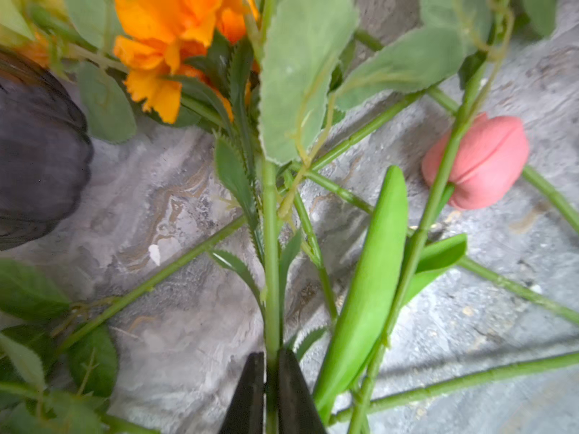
The depth at the orange bloom at <162, 37> is 3.2 inches.
From the surface at <334, 258> to the orange bloom at <162, 37> it is 4.9 inches.
The surface at <37, 409> and the surface at <101, 389> are 1.2 inches apart.
The surface at <368, 215> has a depth from the camera of 5.8 inches.
Seen from the camera, the surface at <216, 28> lies at a depth of 3.2 inches.
